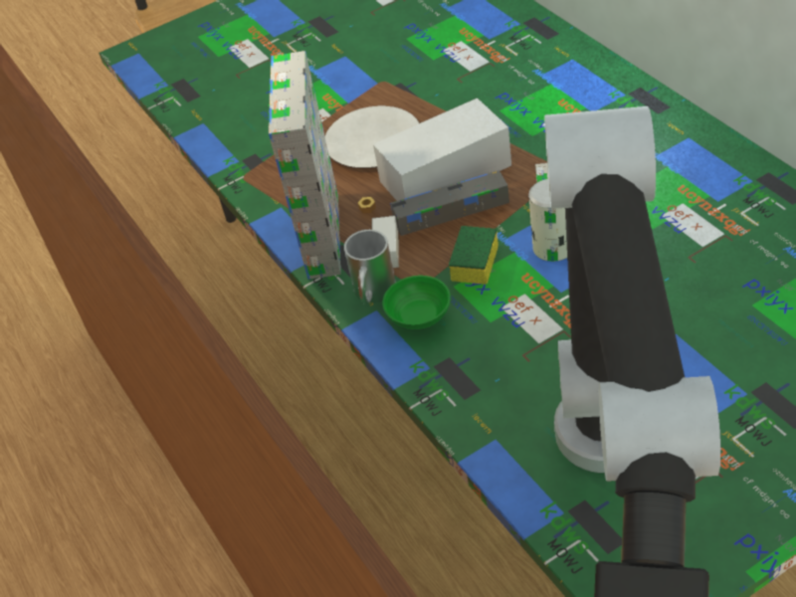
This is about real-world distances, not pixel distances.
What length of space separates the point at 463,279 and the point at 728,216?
17.31 inches

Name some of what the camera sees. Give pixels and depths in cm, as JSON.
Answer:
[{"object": "mug", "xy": [369, 265], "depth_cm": 179.0}, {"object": "can", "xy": [546, 225], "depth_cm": 180.1}]

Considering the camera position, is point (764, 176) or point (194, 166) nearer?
point (764, 176)

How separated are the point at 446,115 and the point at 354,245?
1.085ft

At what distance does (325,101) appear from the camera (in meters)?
2.242

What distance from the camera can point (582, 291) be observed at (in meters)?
1.382

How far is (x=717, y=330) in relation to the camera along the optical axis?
1.714 metres

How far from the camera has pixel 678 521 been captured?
115.3cm

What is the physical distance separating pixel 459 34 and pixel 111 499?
123.2cm

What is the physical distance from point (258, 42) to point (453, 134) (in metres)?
0.635

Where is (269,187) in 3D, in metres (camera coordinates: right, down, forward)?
(-0.229, -0.197, 2.085)

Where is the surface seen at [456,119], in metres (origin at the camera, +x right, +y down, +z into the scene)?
(0.100, -0.306, 2.008)

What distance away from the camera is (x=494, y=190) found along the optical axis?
6.365 ft

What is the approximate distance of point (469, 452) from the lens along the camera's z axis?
1.623 metres

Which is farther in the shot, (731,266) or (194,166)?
(194,166)

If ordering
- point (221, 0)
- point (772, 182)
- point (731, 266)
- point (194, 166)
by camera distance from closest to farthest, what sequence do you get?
point (731, 266) < point (772, 182) < point (194, 166) < point (221, 0)

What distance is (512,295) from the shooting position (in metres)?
1.821

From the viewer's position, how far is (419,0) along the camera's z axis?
2.448m
